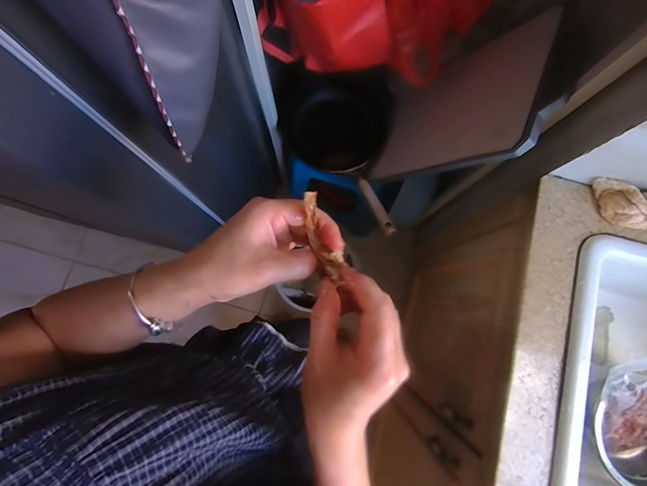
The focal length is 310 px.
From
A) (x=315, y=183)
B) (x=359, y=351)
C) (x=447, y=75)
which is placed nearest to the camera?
(x=359, y=351)

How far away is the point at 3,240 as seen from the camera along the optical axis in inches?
50.44

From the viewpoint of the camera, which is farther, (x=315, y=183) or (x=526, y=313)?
(x=315, y=183)

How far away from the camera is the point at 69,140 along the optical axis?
1.057 feet

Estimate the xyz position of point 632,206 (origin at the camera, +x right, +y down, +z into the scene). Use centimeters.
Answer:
(50.9, -6.0, 51.1)

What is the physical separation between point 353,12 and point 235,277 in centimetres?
57.1

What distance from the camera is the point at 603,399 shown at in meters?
0.577

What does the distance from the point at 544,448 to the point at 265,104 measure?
901mm

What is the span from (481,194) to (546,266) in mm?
366

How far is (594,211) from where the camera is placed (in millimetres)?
552

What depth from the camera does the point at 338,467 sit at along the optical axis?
216 mm

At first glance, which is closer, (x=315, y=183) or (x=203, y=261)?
(x=203, y=261)

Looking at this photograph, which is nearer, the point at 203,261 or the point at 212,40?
the point at 203,261

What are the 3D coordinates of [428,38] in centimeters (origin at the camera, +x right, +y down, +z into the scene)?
(25.1, -49.1, 74.5)

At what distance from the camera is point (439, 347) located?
862mm

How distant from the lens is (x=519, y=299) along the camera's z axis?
52.2cm

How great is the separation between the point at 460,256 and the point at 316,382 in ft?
2.530

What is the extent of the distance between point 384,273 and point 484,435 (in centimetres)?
87.6

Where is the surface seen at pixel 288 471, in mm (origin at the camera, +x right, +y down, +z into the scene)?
(-32, 207, 281)

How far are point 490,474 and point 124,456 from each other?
0.527 meters

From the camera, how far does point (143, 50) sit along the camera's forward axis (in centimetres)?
23.2

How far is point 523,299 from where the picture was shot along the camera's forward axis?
51.4cm

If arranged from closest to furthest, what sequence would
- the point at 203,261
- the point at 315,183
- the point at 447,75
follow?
the point at 203,261, the point at 447,75, the point at 315,183
